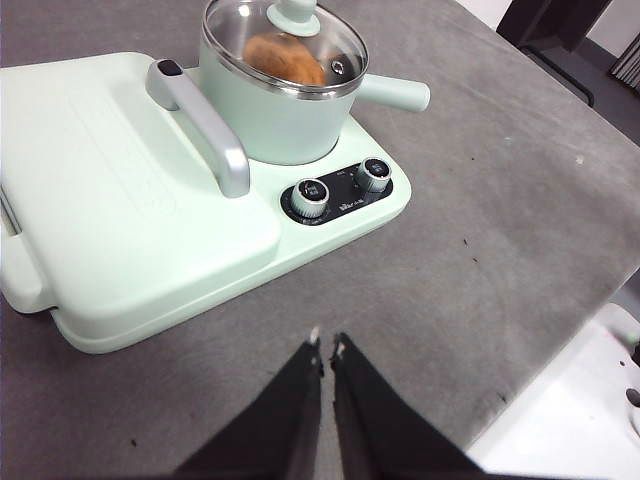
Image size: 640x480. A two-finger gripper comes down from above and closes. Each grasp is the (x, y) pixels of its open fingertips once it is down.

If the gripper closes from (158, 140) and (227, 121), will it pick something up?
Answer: Yes

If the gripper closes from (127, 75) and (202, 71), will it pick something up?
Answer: No

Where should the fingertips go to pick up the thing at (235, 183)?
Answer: [[152, 133], [231, 124]]

